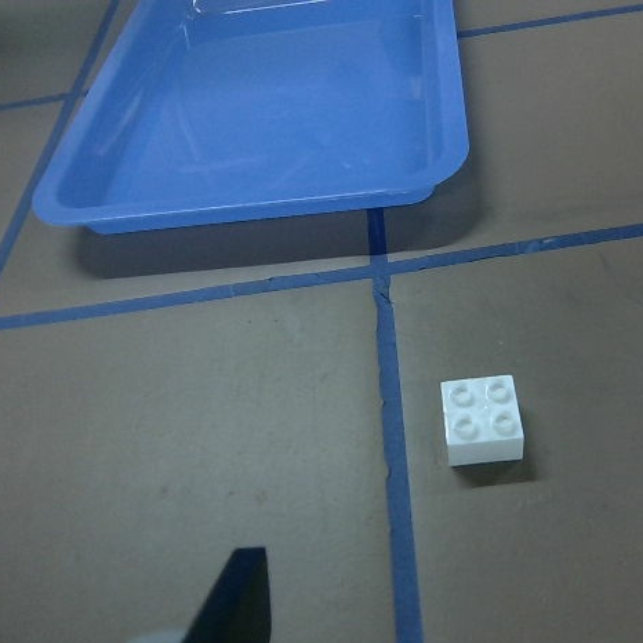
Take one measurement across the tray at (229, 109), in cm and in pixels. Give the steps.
True span ≈ 26.1 cm
Edges: (74, 122), (461, 84)
Span in the image = √((461 - 74)² + (122 - 84)²) = 389 px
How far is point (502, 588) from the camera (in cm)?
24.6
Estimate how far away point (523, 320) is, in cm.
32.6
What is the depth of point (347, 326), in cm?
33.8
